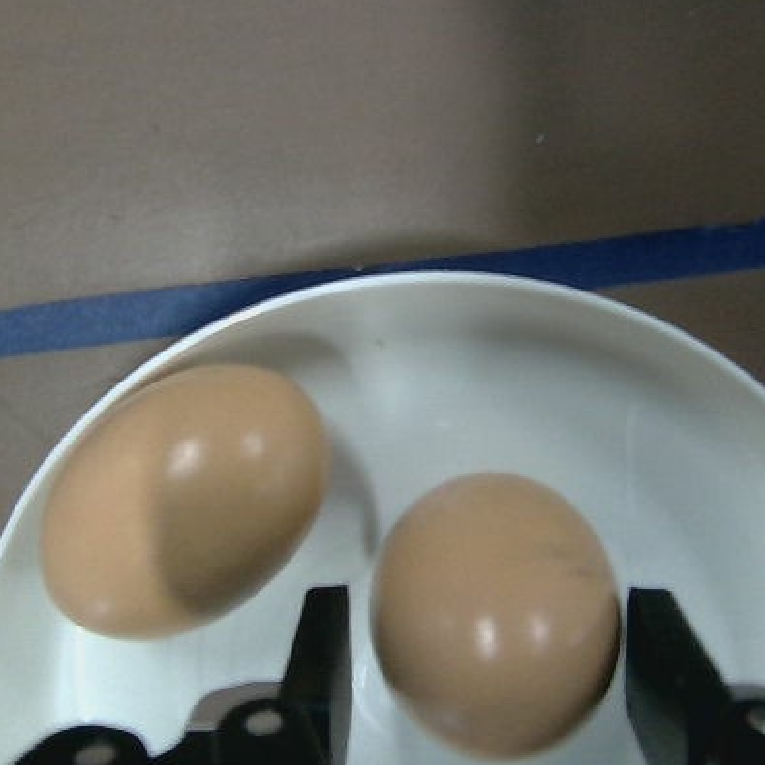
Q: Depth-wise, which is further back, the egg at pixel [494, 611] or the plate at pixel [744, 465]?
A: the plate
Q: Estimate, in the real 3D scene, the distance from the egg at pixel [494, 611] to the plate at pixel [744, 465].
A: 7.5 centimeters
Q: How wide must the gripper open to fit around the egg at pixel [494, 611]?
A: 4.0 centimeters
